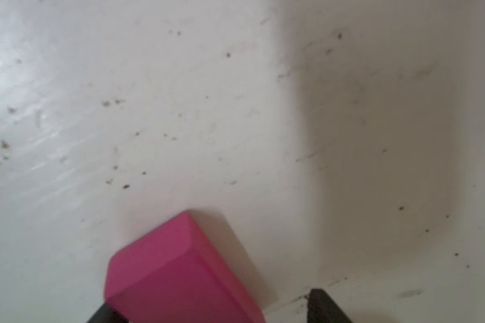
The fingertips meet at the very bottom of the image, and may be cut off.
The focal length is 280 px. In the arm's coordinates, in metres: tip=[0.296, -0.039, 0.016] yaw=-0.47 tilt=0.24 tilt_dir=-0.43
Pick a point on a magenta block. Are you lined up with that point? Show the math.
Magenta block: pixel (173, 287)
Spot straight below the gripper: (214, 308)
Gap right in the image ≈ -0.014 m
Gap up in the image ≈ 0.020 m
Image right, in the arm's axes = (cos(yaw), sin(yaw)) = (cos(-0.47), sin(-0.47)) = (0.892, -0.453)
Image up, in the arm's axes = (-sin(yaw), cos(yaw)) = (0.453, 0.892)
Move = gap right × image right + gap up × image up = -0.014 × (0.892, -0.453) + 0.020 × (0.453, 0.892) = (-0.003, 0.024) m
Goal = tip + move = (0.296, -0.039) + (-0.003, 0.024) = (0.293, -0.015) m
Length of the move = √((-0.003)² + 0.024²) = 0.024 m
Lined up (within 0.02 m)? 0.024 ≥ 0.02, so no
